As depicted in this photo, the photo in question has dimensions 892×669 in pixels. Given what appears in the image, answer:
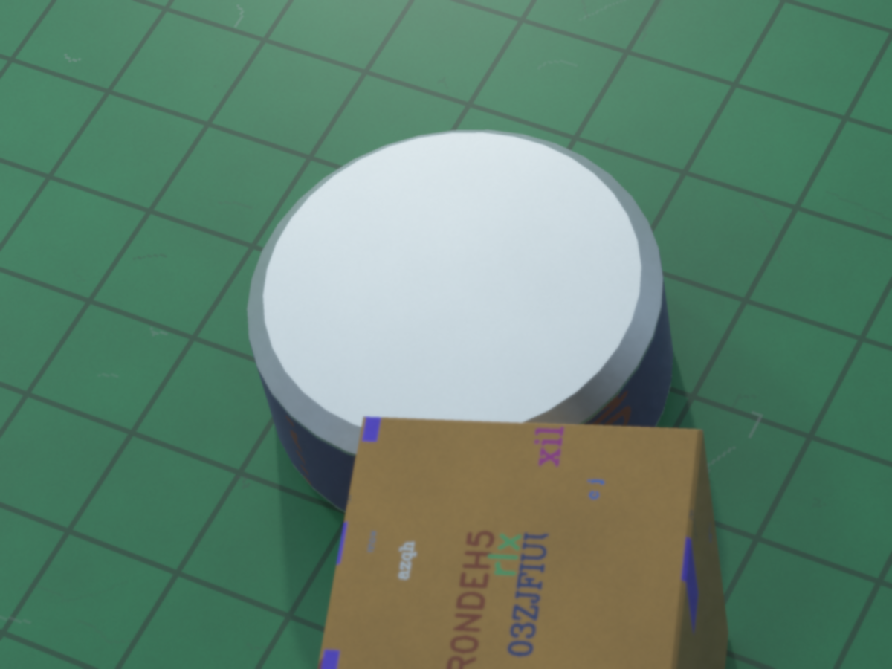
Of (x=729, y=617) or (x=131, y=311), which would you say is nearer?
(x=729, y=617)

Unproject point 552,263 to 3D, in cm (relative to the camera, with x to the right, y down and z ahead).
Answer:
(2.2, -1.4, 68.6)

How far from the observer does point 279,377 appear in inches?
26.80

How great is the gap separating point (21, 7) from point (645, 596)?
10.65 inches

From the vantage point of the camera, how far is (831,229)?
72.6 centimetres

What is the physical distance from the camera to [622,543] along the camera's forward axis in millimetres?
600

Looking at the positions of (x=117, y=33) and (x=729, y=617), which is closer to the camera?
(x=729, y=617)

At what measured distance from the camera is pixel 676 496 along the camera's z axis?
0.60 meters

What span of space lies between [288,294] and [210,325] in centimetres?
4.7

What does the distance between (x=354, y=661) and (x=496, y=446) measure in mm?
50

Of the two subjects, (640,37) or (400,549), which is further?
(640,37)

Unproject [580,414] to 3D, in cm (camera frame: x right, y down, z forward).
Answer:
(2.6, 1.6, 66.8)

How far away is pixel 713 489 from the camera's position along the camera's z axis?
69.1cm

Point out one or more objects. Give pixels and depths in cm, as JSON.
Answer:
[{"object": "can", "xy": [457, 298], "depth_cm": 68.4}]

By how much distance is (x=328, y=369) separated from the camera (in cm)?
67.8

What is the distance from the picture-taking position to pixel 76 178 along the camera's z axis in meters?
0.76

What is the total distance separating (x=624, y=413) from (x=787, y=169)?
3.42 inches

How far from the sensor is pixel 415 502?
61.1cm
